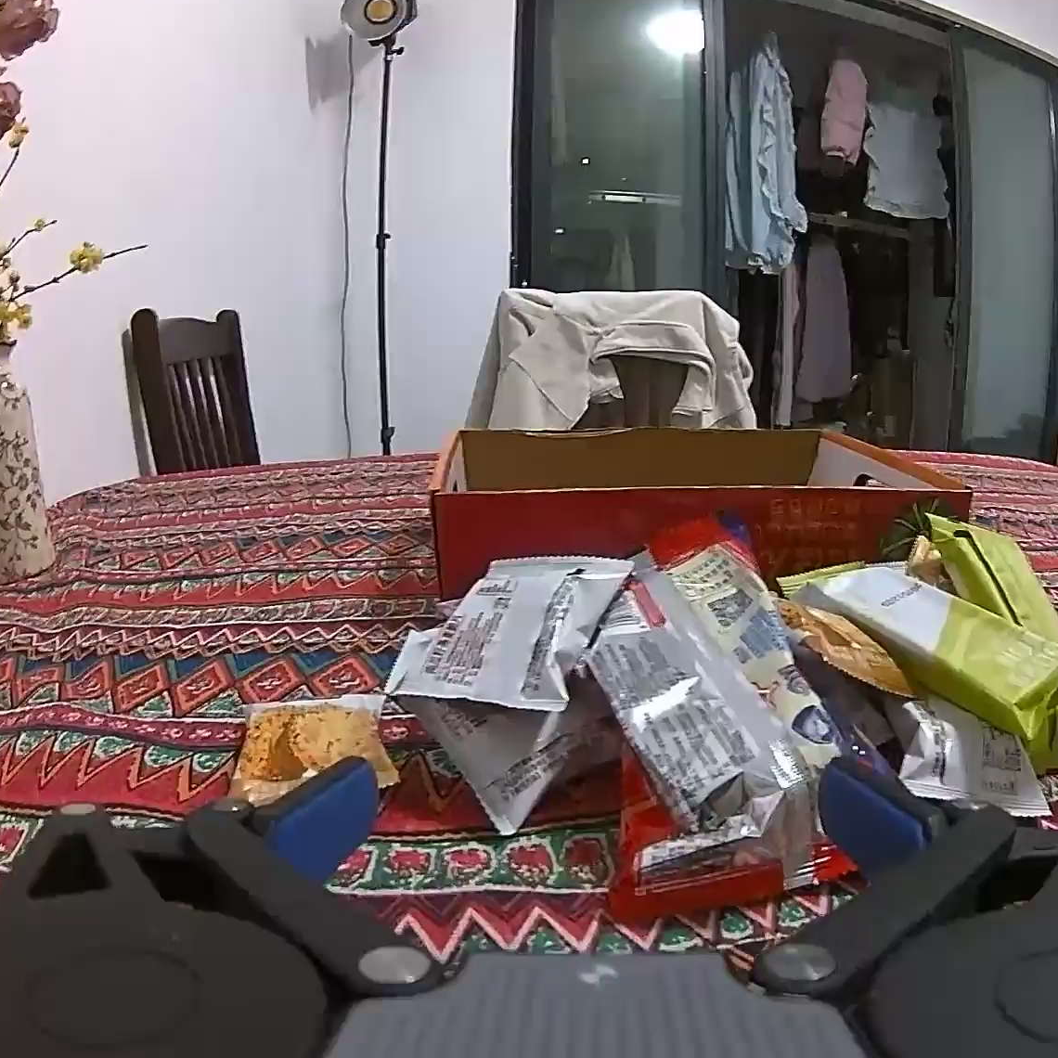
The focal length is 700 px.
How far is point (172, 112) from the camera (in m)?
0.756
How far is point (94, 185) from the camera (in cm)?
60.5
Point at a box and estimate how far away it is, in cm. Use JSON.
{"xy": [819, 499], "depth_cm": 37.2}
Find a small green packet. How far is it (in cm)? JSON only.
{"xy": [1010, 676], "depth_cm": 21.9}
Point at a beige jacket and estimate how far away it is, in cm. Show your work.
Pixel: (550, 357)
Edge pixels: (483, 359), (747, 359)
Apparent span = 747 - 483 = 264 px
Actual span ≈ 53.1 cm
Depth = focal length × actual span / apparent span = 700 × 53.1 / 264 = 140.8 cm
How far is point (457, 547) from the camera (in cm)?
35.5
